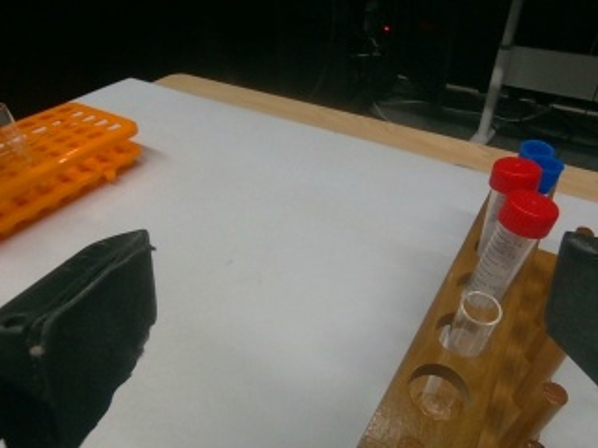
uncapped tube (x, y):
(471, 329)
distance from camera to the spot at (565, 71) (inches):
56.6
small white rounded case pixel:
Small white rounded case not found.
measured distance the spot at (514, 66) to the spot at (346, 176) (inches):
56.9
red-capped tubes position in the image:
(520, 219)
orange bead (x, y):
Not in view.
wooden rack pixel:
(473, 374)
